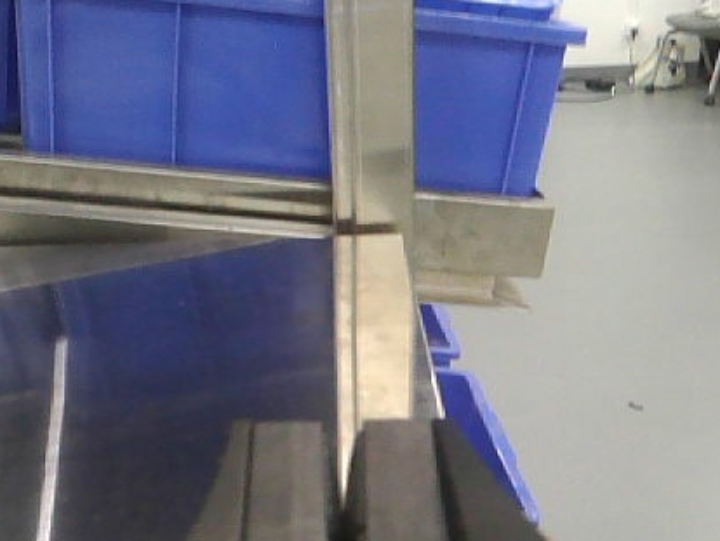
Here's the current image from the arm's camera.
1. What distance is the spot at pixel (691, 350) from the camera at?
The range from the camera to the spot at pixel (691, 350) is 7.2 feet.
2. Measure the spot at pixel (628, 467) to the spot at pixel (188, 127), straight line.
The distance of the spot at pixel (628, 467) from the spot at pixel (188, 127) is about 4.5 feet.
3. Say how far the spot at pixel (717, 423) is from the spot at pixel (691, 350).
The vector from the spot at pixel (717, 423) to the spot at pixel (691, 350) has a length of 1.1 feet.
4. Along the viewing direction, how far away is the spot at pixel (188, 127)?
Measured from the camera, the spot at pixel (188, 127) is 2.3 feet away.
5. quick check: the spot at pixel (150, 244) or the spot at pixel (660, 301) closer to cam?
From the camera's viewpoint, the closer of the spot at pixel (150, 244) and the spot at pixel (660, 301) is the spot at pixel (150, 244).
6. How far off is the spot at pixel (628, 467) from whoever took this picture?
The z-distance from the camera to the spot at pixel (628, 467) is 5.8 feet.
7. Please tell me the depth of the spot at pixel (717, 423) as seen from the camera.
The spot at pixel (717, 423) lies at roughly 6.2 feet from the camera.
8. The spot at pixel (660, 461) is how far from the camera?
In camera coordinates, the spot at pixel (660, 461) has a depth of 5.8 feet.
